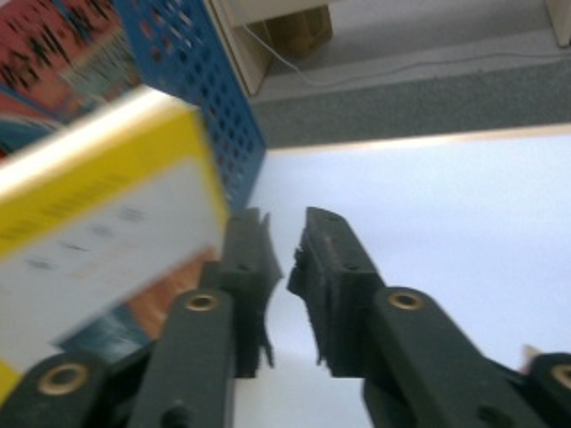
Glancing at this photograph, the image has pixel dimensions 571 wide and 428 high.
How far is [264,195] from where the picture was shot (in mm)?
404

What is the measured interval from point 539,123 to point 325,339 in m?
1.397

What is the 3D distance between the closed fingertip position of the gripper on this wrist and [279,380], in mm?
201

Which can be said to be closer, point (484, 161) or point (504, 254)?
point (504, 254)

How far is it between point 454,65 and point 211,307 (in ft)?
5.512

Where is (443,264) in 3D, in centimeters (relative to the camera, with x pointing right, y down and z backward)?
(11.7, 3.8, -30.2)

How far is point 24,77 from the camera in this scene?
0.242 meters

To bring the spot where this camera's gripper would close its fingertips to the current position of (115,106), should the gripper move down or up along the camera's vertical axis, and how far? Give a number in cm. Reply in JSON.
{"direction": "up", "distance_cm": 9.5}

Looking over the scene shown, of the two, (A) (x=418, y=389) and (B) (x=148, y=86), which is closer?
(A) (x=418, y=389)

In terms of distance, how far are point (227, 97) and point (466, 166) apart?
225 mm

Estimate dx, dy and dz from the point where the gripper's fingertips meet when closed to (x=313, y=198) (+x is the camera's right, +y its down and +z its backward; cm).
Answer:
(2.8, -2.1, -26.9)

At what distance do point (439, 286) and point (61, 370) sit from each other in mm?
279

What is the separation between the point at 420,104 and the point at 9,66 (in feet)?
4.568

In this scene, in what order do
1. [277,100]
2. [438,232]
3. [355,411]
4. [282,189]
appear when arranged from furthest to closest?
[277,100] → [282,189] → [438,232] → [355,411]

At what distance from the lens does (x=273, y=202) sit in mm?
393

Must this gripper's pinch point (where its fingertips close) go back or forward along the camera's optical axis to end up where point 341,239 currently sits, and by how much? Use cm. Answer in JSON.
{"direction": "back", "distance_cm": 2.4}

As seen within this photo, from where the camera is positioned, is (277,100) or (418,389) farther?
(277,100)

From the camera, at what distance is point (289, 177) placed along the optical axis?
0.411 metres

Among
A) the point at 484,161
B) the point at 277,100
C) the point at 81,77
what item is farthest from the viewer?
the point at 277,100

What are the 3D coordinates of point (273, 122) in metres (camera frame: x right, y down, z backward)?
(-0.051, -0.384, -1.625)

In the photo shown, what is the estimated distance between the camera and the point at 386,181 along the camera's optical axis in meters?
0.371

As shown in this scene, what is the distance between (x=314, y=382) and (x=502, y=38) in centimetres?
168.0

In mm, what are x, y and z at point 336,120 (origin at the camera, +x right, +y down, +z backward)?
(191, -358, -1508)

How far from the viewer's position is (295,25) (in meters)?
1.781

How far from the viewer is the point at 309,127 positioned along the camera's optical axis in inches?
60.20

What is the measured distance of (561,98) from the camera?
126.6 centimetres

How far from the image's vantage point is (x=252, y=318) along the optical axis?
0.076 m
